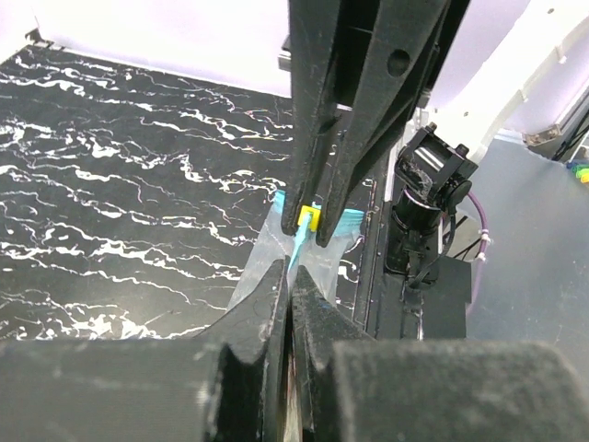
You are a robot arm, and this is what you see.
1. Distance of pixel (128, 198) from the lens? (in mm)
~550 mm
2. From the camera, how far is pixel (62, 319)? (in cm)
~43.2 cm
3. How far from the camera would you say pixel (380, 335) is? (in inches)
~18.0 in
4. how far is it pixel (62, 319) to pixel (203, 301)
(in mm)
~153 mm
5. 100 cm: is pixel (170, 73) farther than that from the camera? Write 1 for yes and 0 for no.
0
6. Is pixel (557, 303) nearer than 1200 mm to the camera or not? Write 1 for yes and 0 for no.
1
